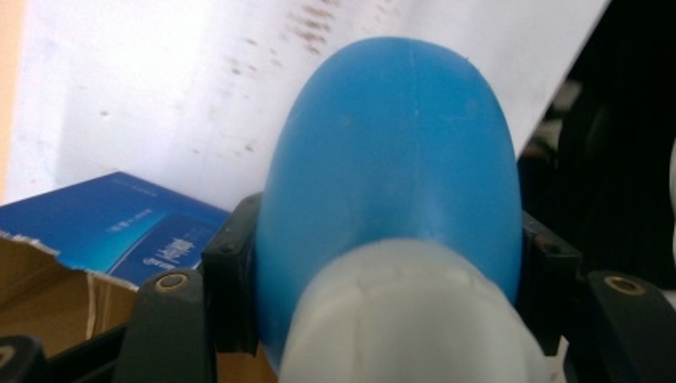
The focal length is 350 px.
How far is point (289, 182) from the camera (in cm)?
7.5
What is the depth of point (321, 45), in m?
0.33
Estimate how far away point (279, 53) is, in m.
0.34
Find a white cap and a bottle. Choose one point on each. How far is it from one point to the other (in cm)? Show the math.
White cap: pixel (399, 319), depth ≈ 5.2 cm
Bottle: pixel (391, 160), depth ≈ 7.1 cm
Difference across the image ≈ 2.6 cm
Depth difference = 7.1 − 5.2 = 1.9 cm
Total distance = √(difference across the image² + depth difference²) = √(2.6² + 1.9²) = 3.2 cm
